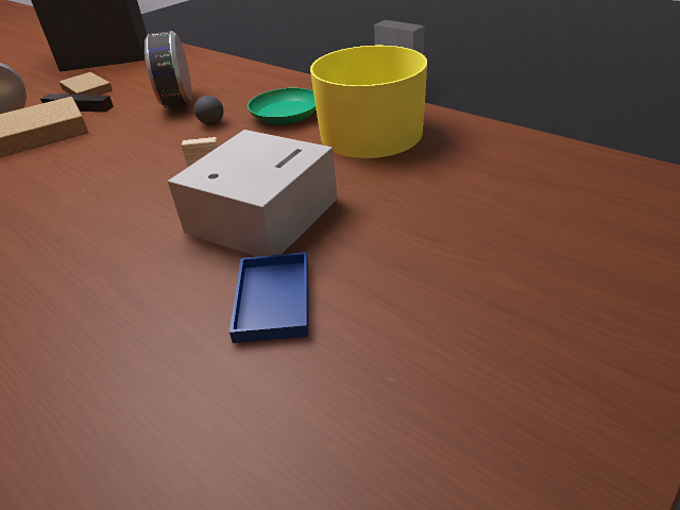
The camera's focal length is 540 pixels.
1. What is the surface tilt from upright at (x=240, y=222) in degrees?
~0 degrees
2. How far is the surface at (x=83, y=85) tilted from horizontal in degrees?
~2 degrees
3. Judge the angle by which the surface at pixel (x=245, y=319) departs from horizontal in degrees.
~0 degrees
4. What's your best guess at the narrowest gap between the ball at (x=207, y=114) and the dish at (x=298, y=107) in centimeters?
~3 cm
